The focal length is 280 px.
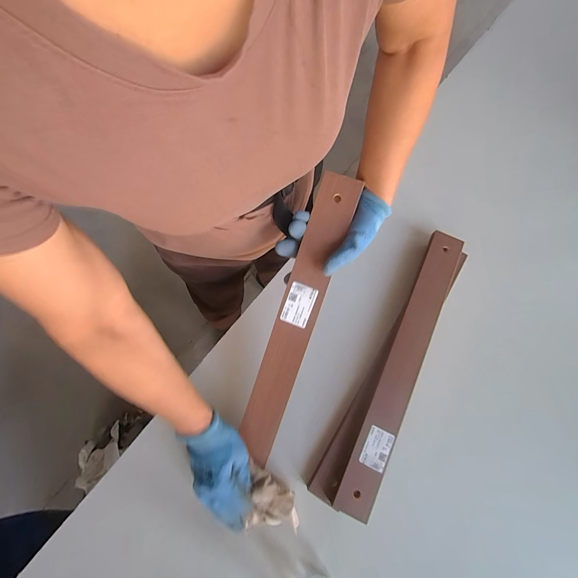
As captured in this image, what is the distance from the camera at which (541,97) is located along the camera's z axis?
3.206 ft

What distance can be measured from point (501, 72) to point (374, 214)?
1162 mm

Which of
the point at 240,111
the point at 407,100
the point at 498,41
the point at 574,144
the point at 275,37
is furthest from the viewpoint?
the point at 498,41

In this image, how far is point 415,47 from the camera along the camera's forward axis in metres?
0.316

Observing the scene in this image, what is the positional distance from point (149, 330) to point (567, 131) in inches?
52.68

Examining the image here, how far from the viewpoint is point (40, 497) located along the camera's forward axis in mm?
1117

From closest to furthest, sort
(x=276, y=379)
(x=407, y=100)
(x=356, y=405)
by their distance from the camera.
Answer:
(x=407, y=100), (x=276, y=379), (x=356, y=405)

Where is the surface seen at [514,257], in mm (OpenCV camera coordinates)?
(887, -123, 1117)

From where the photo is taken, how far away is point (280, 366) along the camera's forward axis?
43.3cm

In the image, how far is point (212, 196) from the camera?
0.825 ft

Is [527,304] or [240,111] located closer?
[240,111]

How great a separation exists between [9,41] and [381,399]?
0.543m

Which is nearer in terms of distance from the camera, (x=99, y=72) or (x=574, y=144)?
(x=99, y=72)

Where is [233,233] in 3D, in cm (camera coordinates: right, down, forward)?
(-8.4, -8.2, 42.1)

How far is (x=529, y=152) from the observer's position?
3.314ft

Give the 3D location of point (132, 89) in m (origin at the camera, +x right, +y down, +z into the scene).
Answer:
(-0.089, -0.113, 0.161)

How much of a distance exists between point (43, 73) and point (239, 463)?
454 mm

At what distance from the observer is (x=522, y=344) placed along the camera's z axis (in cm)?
108.2

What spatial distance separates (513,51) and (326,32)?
1.326m

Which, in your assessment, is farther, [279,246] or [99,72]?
[279,246]

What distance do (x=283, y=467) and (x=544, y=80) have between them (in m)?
1.435

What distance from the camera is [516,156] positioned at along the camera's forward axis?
1.042m

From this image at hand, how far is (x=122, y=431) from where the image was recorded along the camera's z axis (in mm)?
1098
